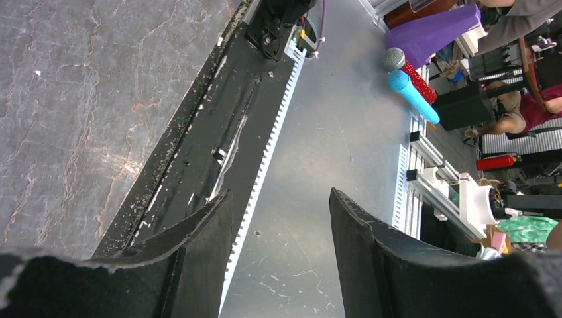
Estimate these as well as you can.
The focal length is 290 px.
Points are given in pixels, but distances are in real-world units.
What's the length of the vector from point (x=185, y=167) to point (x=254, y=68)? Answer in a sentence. They're about 7.6 inches apart.
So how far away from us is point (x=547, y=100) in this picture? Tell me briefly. Around 103.4 inches.
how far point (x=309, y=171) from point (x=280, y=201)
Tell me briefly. About 3.2 inches, straight-line.
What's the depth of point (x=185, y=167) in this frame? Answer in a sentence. Its depth is about 13.6 inches.
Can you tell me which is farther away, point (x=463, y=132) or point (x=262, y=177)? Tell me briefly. Point (x=463, y=132).
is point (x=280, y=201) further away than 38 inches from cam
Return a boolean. false
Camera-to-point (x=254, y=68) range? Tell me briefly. About 17.5 inches.
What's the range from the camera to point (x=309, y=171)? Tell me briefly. Depth: 18.9 inches.
